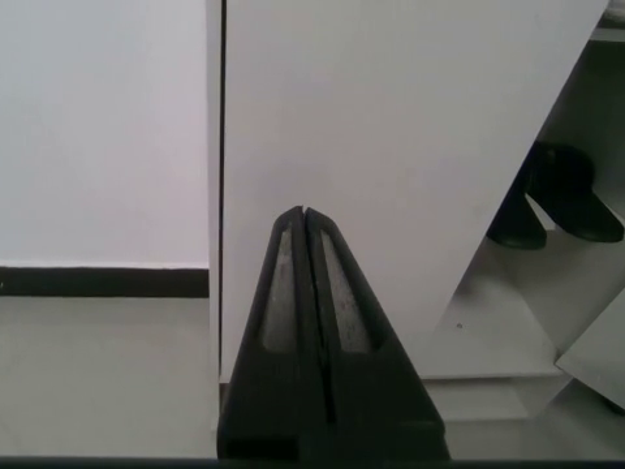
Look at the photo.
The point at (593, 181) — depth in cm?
Looks like 64.3 cm.
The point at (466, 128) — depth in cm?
Looks like 37.3 cm.
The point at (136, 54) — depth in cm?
Looks like 57.3 cm.
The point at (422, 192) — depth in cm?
Looks like 40.9 cm.
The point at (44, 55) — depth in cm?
Looks like 55.5 cm.
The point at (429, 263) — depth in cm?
Looks like 47.3 cm.
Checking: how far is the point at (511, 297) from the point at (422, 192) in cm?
Around 49.2 cm.
